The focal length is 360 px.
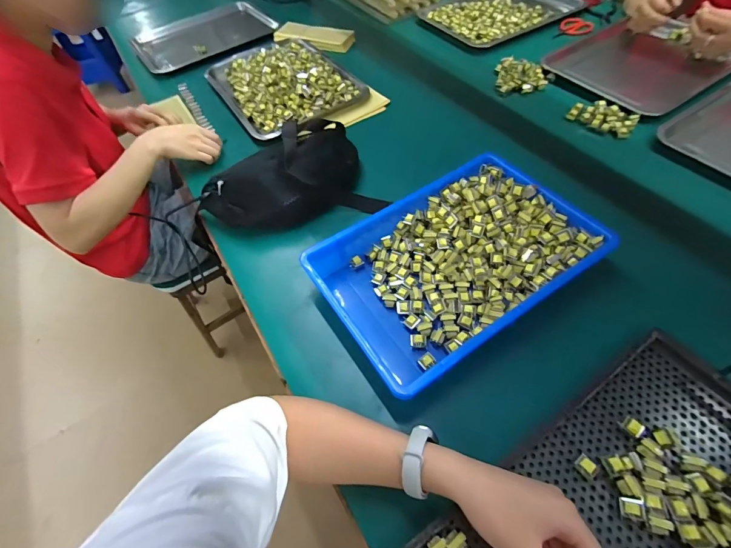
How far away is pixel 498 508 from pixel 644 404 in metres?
0.247

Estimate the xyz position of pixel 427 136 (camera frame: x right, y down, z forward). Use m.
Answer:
(0.146, -0.325, 0.851)

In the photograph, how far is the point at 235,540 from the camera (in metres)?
0.238

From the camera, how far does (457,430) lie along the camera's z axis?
41.8cm

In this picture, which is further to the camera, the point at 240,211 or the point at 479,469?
the point at 240,211

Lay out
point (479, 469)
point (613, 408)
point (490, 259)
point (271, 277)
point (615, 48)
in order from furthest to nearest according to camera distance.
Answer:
point (615, 48), point (271, 277), point (490, 259), point (613, 408), point (479, 469)

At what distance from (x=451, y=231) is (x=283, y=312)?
277 mm

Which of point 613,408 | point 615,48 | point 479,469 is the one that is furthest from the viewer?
point 615,48

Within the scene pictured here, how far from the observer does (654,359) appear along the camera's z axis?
1.432ft

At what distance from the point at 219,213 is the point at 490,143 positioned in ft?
1.949

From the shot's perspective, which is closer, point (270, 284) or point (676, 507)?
point (676, 507)

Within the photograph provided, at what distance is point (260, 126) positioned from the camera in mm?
771

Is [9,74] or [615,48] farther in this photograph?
[615,48]

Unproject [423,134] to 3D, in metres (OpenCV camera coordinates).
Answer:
(0.139, -0.332, 0.854)

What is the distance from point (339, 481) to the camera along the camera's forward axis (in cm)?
36.5

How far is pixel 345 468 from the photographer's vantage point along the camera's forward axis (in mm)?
367

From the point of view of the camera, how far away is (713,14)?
0.719m

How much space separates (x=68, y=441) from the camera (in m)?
1.191

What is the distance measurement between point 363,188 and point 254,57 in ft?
1.316

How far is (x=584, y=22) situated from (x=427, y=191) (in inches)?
31.20

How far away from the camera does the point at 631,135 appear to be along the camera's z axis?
67.0cm

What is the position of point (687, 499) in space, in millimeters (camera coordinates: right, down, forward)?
(309, 217, 345)

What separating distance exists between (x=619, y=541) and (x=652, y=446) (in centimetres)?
10.0
